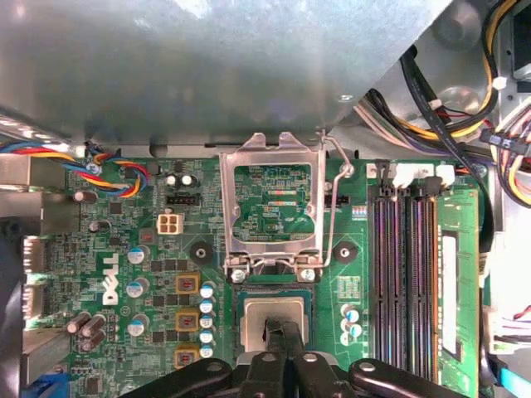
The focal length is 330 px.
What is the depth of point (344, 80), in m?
0.094
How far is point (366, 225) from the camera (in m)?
0.176
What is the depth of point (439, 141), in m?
0.172
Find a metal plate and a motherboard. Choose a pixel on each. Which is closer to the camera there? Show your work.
Metal plate: pixel (119, 70), depth ≈ 8.8 cm
Motherboard: pixel (141, 289), depth ≈ 16.2 cm
Compare the depths: 8.8 < 16.2
Answer: metal plate
